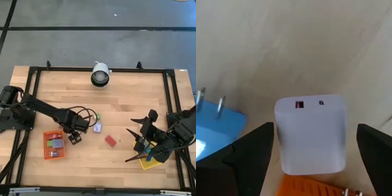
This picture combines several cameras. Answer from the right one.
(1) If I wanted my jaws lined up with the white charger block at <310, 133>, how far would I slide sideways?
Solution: left: 0.3 cm
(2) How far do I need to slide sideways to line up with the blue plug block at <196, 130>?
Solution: left: 6.7 cm
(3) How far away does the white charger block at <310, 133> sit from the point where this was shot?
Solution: 9.8 cm
